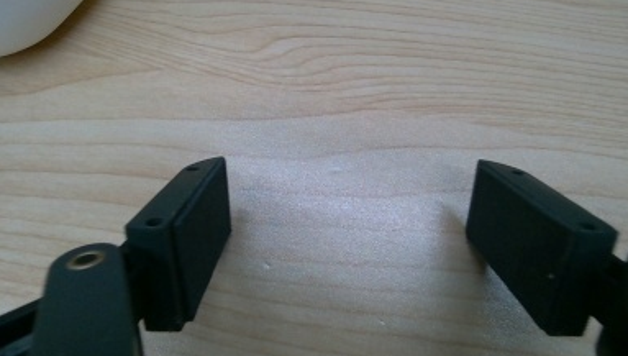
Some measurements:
Input: Taking depth into account, what's the distance between the point at x=497, y=315 and the point at x=350, y=48? A rough figure will do.
Output: About 102 mm
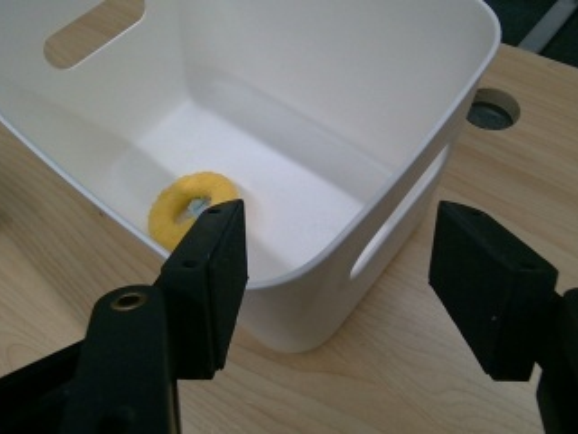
Input: Taking depth into account, what's the distance between the point at x=327, y=252 and the point at x=248, y=288? A rough figure will do.
Output: About 29 mm
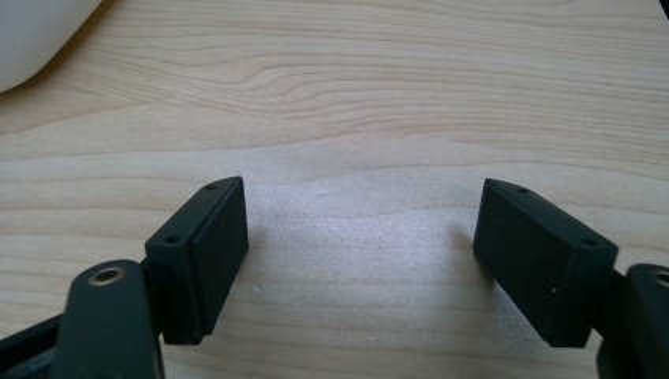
Input: Taking depth into account, what's the distance between the point at x=545, y=359 and the point at x=557, y=81? A rough figure will do.
Output: About 107 mm
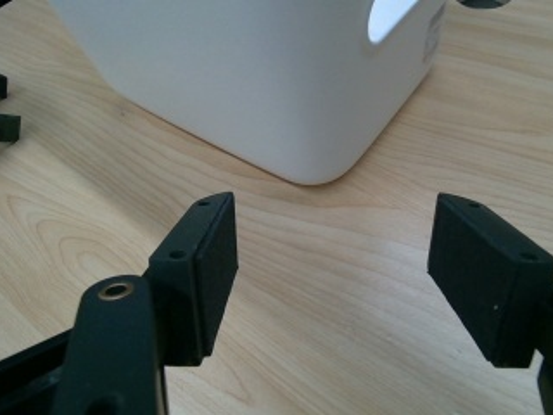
Input: Taking depth into account, what's the distance between the point at x=18, y=220 and the point at x=216, y=177? A rough figure will do.
Output: About 152 mm
